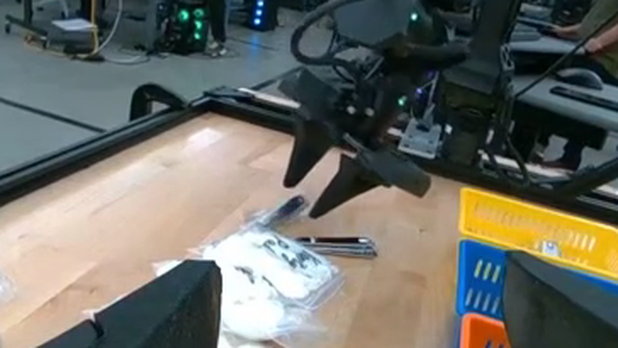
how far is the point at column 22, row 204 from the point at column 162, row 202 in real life 12.2cm
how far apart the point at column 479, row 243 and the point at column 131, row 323 40.3cm
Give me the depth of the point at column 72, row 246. 43.6cm
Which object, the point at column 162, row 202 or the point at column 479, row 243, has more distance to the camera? the point at column 162, row 202
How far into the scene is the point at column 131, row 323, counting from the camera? 7.3cm
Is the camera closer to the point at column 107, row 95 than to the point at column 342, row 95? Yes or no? no
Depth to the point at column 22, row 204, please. 48.1cm
